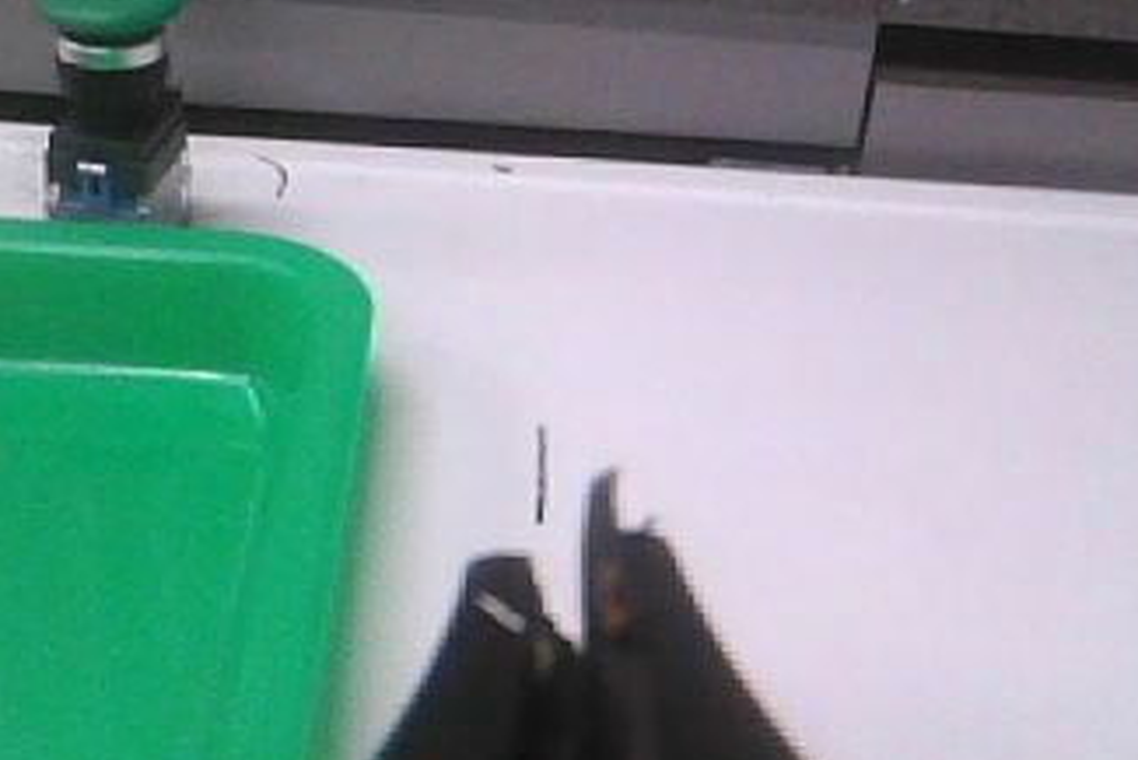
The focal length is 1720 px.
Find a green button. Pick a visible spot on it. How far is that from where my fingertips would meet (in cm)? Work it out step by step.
Where the fingertips would meet: pixel (586, 681), depth ≈ 11.7 cm
Green button: pixel (113, 1), depth ≈ 45.3 cm
Ahead = object depth - fingertip depth = 45.3 - 11.7 = 33.6 cm
Right of the fingertips ≈ -11.5 cm
Down from the fingertips ≈ -8.6 cm
Distance = √(ahead² + right² + down²) = √(33.6² + (-11.5)² + (-8.6)²) = 36.5 cm
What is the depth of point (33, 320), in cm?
42.7
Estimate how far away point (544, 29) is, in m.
0.546
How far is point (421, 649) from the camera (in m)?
0.354
